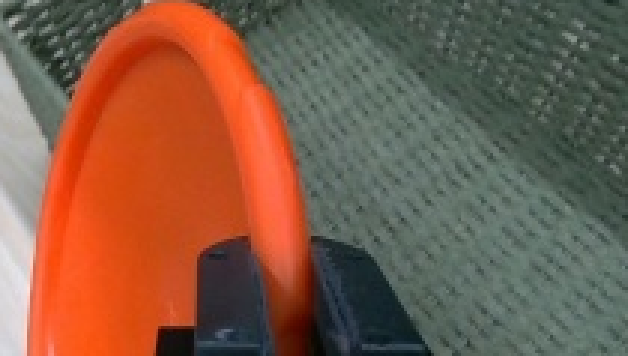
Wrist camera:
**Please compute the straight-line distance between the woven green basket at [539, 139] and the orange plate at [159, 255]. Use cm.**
around 30.8 cm

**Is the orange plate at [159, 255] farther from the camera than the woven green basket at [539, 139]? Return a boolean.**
false

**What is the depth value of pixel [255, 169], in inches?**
around 4.0 in

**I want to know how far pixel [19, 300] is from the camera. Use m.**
around 0.367 m

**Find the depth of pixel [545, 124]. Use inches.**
around 17.3 in

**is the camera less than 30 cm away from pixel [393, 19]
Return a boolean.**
false

